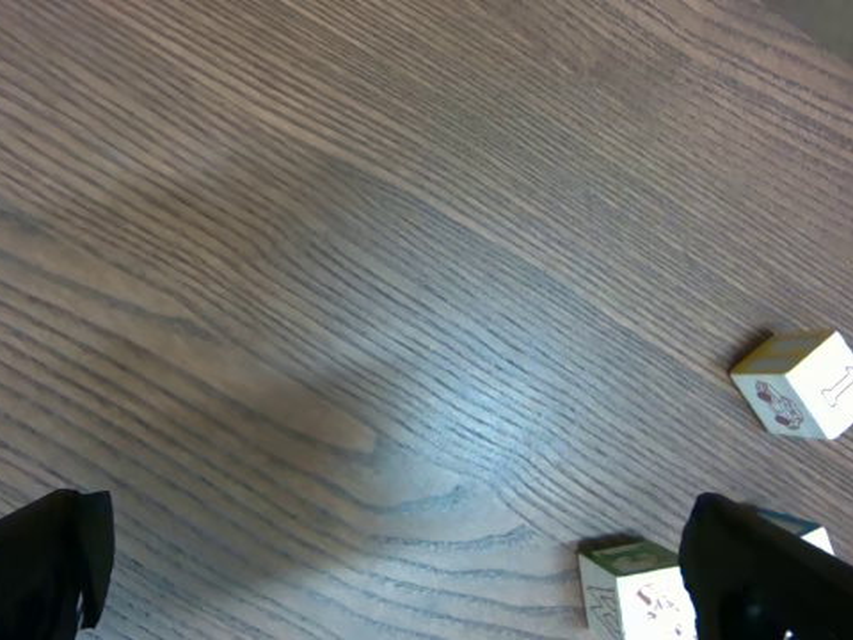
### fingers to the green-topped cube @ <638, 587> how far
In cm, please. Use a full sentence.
The gap between the jaw tips and the green-topped cube @ <638, 587> is about 14.9 cm.

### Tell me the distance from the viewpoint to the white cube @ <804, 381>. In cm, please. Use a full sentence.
The z-distance from the camera to the white cube @ <804, 381> is 21.3 cm.

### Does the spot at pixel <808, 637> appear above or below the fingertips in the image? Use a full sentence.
The spot at pixel <808, 637> appears below the fingertips in the image.

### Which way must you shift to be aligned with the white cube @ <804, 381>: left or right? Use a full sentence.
To grasp the white cube @ <804, 381>, the jaws have to slide right.

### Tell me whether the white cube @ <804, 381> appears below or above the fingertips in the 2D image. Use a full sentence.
The white cube @ <804, 381> appears above the fingertips in the 2D image.

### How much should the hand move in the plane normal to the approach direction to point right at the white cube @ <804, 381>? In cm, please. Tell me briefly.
Shift 16.0 cm to the right and 4.1 cm down.

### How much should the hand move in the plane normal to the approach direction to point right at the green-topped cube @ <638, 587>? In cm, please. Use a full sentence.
Move the gripper 9.1 cm to the right and 9.7 cm down.

